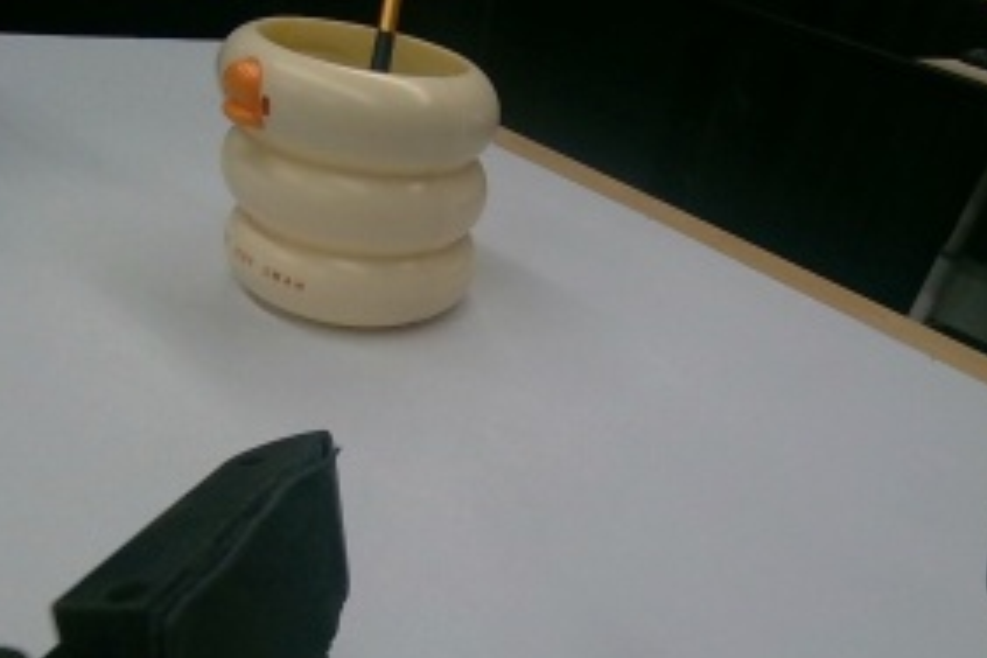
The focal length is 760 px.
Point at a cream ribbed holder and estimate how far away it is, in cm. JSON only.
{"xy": [351, 169], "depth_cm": 27.2}
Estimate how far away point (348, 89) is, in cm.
25.5
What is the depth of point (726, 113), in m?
1.591
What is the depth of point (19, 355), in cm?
24.9
